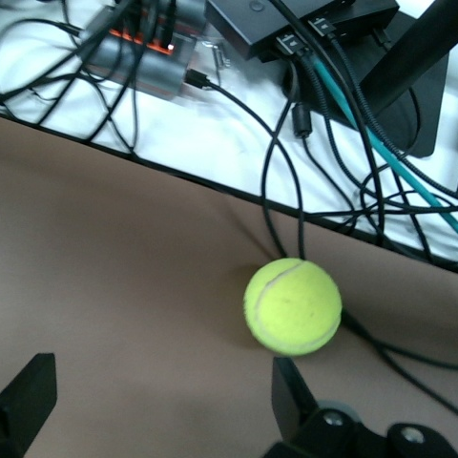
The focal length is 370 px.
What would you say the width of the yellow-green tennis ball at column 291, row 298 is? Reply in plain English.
roughly 0.066 m
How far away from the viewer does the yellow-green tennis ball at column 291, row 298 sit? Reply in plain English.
0.240 m from the camera.
